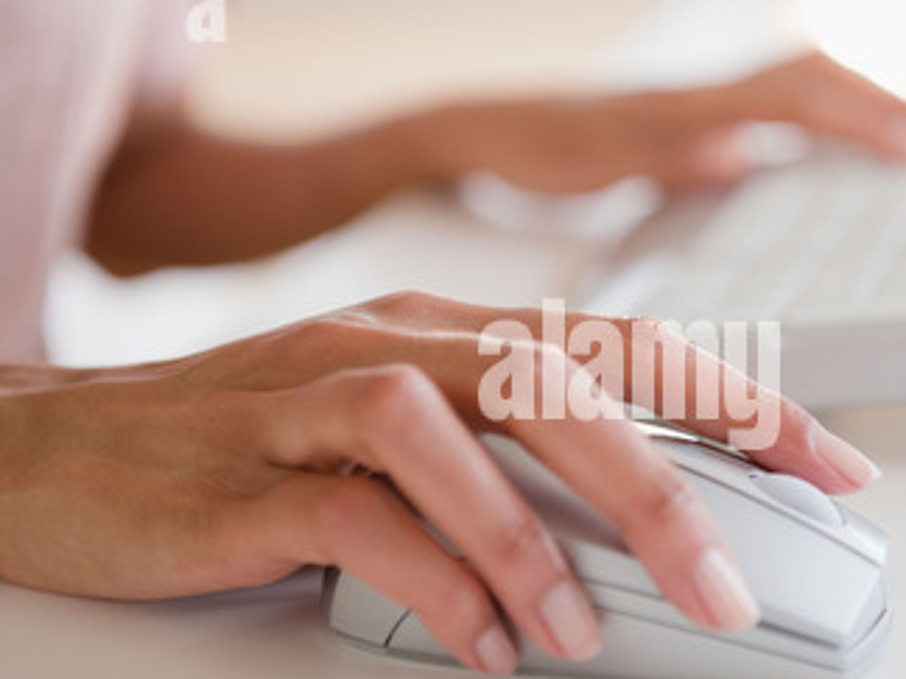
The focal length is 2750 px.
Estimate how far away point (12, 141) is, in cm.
86.1
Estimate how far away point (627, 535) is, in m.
0.579
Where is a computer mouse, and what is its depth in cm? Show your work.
Pixel: (655, 635)
Edge pixels: (325, 590), (885, 579)
Span in pixels = √((885 − 325)² + (590 − 579)²) = 560 px
True span ≈ 12.0 cm
Distance = focal length × true span ÷ span in pixels = 2750 × 12.0 ÷ 560 = 58.9 cm
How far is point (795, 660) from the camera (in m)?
0.587
